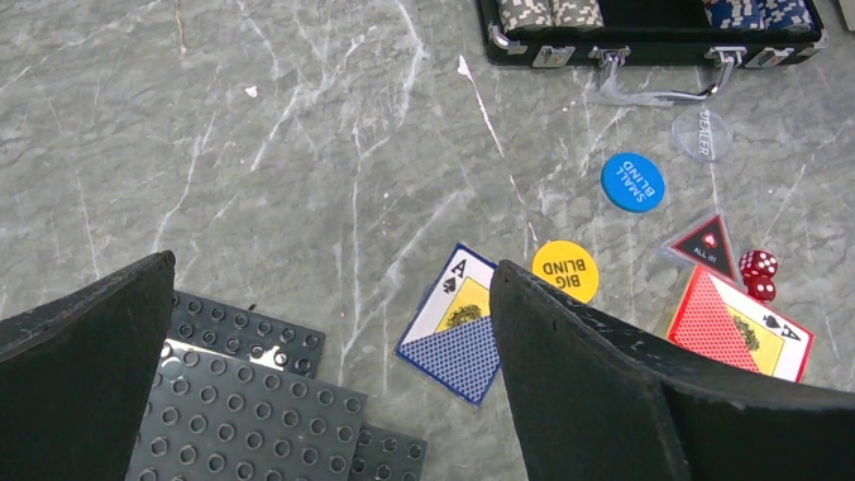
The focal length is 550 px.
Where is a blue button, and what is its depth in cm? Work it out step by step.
Position in the image: (631, 181)
Edge pixels: (604, 168), (663, 197)
Apparent size = √((663 - 604)² + (197 - 168)²) = 66 px
Physical size ≈ 5.1 cm
Depth = focal length · physical size / apparent size = 550 · 5.1 / 66 = 42.5 cm
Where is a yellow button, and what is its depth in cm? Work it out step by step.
Position in the image: (564, 267)
Edge pixels: (539, 249), (598, 284)
Apparent size = √((598 - 539)² + (284 - 249)²) = 69 px
Physical size ≈ 4.9 cm
Depth = focal length · physical size / apparent size = 550 · 4.9 / 69 = 39.1 cm
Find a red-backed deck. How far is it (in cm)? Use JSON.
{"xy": [739, 339], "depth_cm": 37.5}
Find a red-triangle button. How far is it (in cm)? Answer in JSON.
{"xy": [705, 247], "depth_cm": 41.2}
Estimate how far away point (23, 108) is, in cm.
41.3
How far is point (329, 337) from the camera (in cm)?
37.3
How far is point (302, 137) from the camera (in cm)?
42.5
